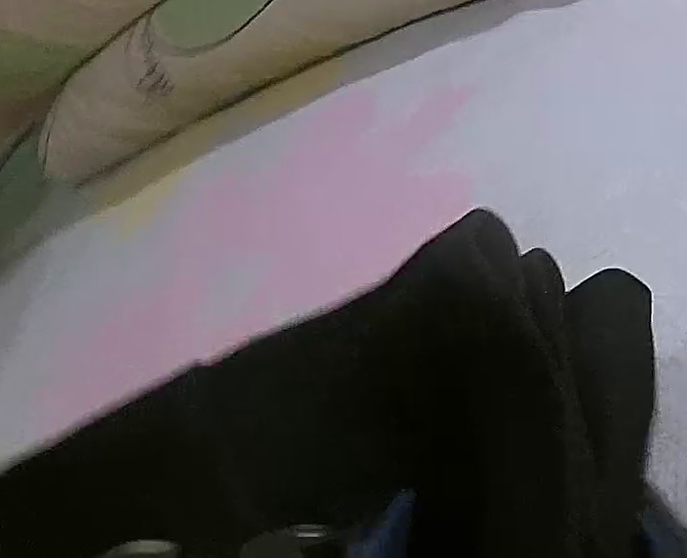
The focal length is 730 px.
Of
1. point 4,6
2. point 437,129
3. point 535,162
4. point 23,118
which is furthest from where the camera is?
point 23,118

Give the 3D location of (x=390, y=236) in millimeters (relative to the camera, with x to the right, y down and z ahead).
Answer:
(19, -17, 297)

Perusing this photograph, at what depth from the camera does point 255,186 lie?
0.422m

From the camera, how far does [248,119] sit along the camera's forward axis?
523 mm

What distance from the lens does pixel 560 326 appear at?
0.158m

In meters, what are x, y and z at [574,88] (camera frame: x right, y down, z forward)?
(0.099, -0.086, 0.309)

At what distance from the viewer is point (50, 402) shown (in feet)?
1.231

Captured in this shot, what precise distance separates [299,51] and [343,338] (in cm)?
37.1

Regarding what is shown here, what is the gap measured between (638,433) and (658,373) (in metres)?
0.034

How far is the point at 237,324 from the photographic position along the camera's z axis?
314 mm

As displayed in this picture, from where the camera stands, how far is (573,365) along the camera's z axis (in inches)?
6.03

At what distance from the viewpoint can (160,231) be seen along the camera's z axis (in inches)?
18.10

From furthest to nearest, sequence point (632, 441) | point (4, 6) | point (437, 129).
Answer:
point (4, 6) → point (437, 129) → point (632, 441)

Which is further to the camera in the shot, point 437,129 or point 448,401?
point 437,129

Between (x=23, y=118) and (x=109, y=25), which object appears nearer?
(x=109, y=25)

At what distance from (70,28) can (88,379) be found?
322mm

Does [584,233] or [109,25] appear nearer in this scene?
[584,233]

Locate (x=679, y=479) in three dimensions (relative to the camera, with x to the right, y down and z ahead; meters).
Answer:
(0.071, 0.043, 0.144)

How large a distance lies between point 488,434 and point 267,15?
0.412 metres

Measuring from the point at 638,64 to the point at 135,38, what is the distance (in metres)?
0.395

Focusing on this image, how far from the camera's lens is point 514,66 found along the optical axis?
357mm

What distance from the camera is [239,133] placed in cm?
51.1

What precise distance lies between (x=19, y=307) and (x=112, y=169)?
0.166 m
